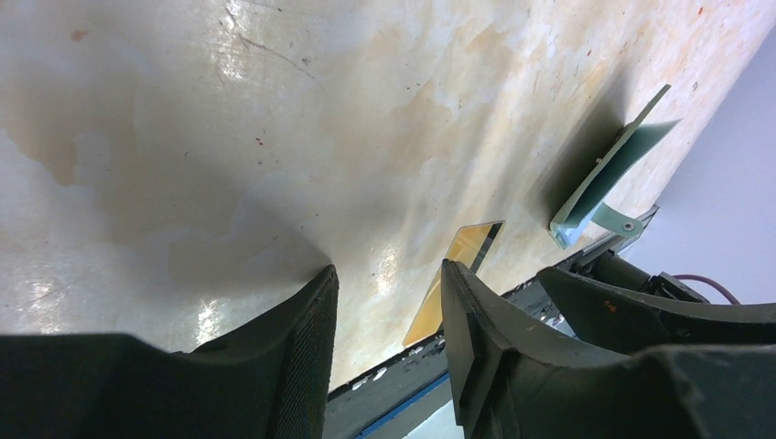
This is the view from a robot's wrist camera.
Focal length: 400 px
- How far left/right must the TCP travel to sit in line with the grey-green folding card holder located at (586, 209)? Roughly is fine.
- 14 cm right.
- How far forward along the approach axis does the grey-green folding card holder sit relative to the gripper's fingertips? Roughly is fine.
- 11 cm.
